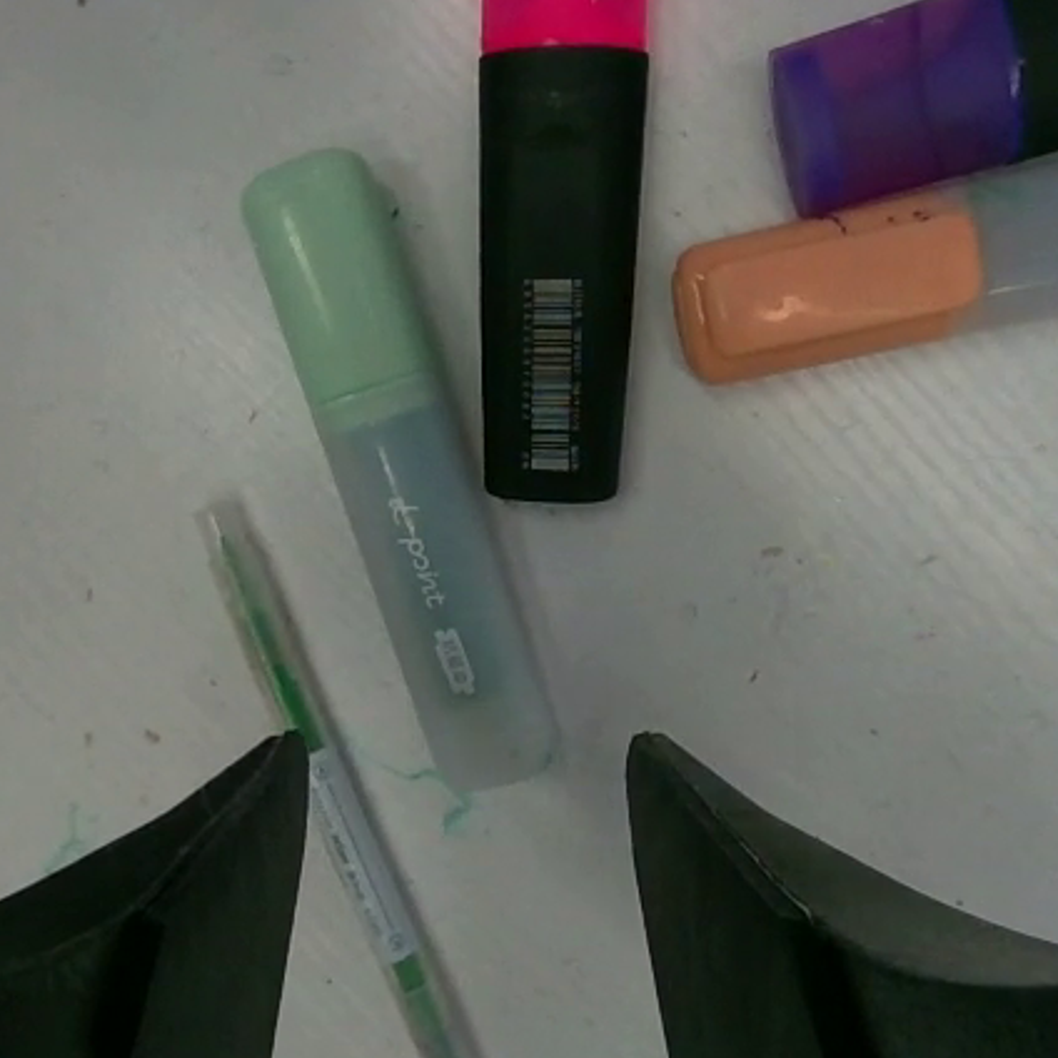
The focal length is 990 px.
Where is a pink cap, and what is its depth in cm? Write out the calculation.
Pixel: (535, 6)
Edges: (485, 11), (645, 11)
Span in the image = 645 - 485 = 160 px
True span ~ 2.5 cm
Depth = focal length * true span / span in the image = 990 * 2.5 / 160 = 15.5 cm
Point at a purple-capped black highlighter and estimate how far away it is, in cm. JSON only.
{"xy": [1016, 66], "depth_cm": 14.1}
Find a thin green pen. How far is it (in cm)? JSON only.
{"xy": [258, 605], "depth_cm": 19.9}
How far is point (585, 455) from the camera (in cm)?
16.9
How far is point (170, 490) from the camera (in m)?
0.198
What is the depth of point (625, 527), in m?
0.183
